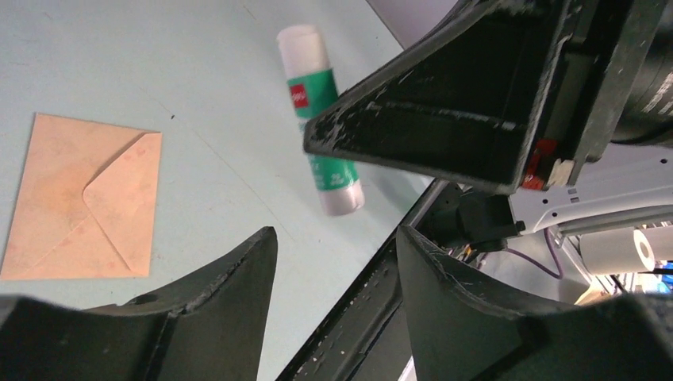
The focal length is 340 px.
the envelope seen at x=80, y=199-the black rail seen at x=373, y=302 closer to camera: the envelope
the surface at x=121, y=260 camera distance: 338 mm
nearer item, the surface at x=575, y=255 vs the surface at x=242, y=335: the surface at x=242, y=335
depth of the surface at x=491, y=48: 120 mm
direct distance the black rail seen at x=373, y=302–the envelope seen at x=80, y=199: 358 mm
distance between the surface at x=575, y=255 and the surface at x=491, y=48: 806 mm
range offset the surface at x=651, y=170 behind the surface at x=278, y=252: 228 mm
